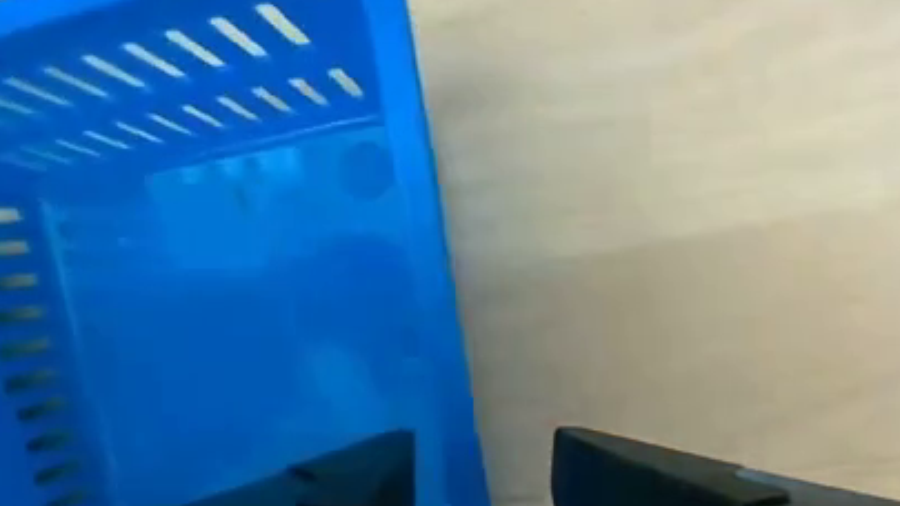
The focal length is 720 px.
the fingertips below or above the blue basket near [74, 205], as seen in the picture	below
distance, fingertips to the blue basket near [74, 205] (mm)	109
